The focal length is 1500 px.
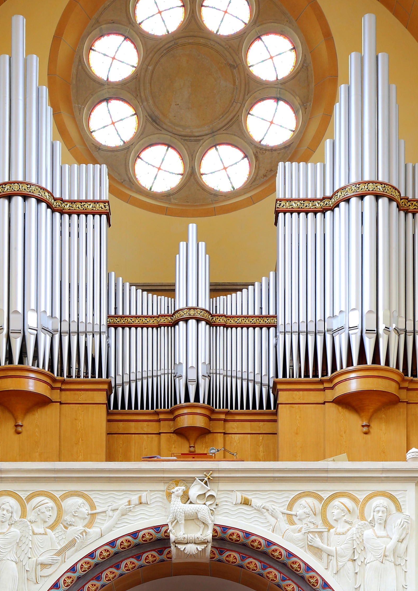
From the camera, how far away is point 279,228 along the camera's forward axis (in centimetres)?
1692

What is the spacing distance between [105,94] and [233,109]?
5.60 feet

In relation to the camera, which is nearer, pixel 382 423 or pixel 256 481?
pixel 256 481

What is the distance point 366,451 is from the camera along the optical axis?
1614cm

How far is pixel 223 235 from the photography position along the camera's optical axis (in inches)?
757

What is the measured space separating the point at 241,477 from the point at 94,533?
1.44 m

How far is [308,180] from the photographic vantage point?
56.2ft

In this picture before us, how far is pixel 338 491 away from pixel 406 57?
799cm

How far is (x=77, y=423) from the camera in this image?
16.2 meters

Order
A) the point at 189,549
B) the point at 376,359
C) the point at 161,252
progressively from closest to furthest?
the point at 189,549 → the point at 376,359 → the point at 161,252

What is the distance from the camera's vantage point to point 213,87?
65.7 ft

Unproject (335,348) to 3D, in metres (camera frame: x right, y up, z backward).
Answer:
(1.37, -0.58, -16.25)

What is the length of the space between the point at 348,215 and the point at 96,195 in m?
2.85

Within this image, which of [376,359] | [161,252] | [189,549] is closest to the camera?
[189,549]

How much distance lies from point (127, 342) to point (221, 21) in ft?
18.4

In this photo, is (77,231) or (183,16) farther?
(183,16)

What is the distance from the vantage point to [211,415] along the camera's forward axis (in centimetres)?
1635

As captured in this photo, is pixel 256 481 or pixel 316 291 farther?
pixel 316 291

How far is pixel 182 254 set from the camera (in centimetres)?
1679

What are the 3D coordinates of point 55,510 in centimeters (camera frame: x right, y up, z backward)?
(-141, -197, -1361)

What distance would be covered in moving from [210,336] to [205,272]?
733 millimetres

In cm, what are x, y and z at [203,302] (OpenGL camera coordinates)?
(-6, -8, -1662)

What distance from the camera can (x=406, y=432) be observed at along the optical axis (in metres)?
16.2
